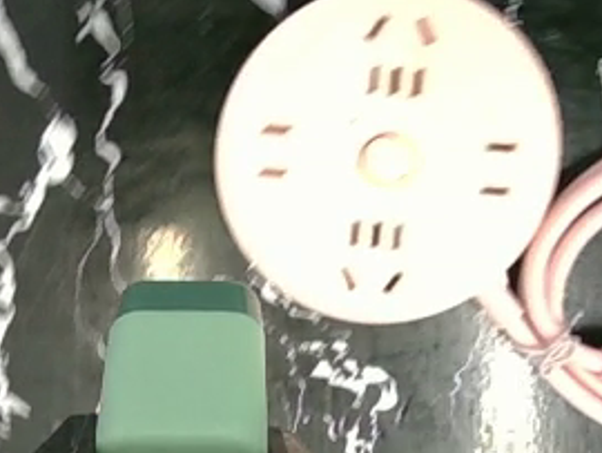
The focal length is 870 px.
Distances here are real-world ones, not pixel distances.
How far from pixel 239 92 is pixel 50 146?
2.92 inches

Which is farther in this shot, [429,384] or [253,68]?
[429,384]

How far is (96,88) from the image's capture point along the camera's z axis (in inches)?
11.40

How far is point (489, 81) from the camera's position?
0.858 feet

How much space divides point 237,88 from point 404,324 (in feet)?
0.333

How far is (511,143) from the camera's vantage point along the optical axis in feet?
0.868

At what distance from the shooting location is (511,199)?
268 mm

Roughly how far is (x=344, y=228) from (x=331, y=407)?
0.075m

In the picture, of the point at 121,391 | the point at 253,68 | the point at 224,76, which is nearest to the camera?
the point at 121,391

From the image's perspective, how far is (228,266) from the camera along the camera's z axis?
0.300 meters

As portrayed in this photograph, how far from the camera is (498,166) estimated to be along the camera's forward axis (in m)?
0.266

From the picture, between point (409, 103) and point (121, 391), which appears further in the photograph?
point (409, 103)

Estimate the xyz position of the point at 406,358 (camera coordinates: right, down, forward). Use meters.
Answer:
(0.036, 0.046, 0.306)

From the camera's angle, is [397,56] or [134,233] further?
[134,233]

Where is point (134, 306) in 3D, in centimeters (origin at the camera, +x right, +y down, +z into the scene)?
(-2.8, 1.4, 14.6)

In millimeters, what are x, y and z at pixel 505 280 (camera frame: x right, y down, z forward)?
(64, 18, 286)

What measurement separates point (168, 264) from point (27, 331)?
58 millimetres

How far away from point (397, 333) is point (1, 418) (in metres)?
0.148

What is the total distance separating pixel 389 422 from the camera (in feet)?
1.017

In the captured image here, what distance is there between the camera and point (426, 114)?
0.263 m

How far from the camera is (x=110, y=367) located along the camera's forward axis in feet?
0.442

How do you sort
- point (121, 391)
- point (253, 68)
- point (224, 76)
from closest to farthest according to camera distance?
point (121, 391), point (253, 68), point (224, 76)

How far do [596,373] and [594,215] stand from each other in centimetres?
5.1
